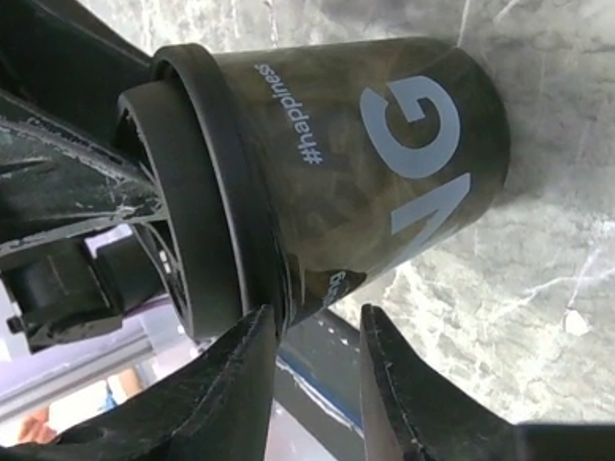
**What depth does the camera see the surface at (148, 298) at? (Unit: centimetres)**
55cm.

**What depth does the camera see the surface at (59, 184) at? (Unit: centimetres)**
19cm.

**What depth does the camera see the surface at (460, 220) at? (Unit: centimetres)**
20cm.

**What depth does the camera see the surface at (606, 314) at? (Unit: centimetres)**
19cm.

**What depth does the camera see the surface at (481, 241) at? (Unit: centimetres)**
23cm.

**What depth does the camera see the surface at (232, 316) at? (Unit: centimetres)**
16cm.

